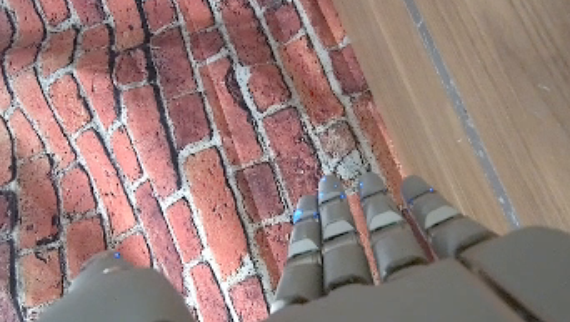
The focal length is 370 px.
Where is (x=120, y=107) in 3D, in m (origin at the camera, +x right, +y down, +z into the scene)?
(-0.275, -0.079, 0.632)

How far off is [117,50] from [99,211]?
273 millimetres

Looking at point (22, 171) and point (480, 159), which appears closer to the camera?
point (480, 159)

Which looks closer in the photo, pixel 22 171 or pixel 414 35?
pixel 414 35

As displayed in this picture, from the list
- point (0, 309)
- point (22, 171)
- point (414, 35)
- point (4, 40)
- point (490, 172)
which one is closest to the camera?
point (490, 172)

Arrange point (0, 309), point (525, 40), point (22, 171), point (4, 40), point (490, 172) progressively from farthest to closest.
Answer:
point (4, 40)
point (22, 171)
point (0, 309)
point (490, 172)
point (525, 40)

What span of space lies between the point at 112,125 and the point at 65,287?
0.831ft

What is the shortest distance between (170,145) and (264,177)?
6.19 inches

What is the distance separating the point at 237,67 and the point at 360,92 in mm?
210

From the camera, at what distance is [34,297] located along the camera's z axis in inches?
22.22

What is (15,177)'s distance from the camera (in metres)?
0.690

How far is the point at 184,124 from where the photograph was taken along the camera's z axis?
1.977ft

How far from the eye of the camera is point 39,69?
70.1 cm

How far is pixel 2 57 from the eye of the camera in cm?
74.1

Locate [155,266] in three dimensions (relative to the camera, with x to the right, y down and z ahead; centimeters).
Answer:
(-21.8, 16.4, 61.3)

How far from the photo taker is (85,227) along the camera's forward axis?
2.111 feet

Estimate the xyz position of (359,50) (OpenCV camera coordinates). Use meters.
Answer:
(0.114, -0.153, 0.587)

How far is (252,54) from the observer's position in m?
0.656

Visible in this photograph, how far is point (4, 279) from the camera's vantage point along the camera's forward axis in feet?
1.895

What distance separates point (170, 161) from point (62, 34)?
0.430 meters

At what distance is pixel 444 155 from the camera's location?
38.4cm

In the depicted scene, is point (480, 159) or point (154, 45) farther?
point (154, 45)

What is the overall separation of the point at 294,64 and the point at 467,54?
0.400m
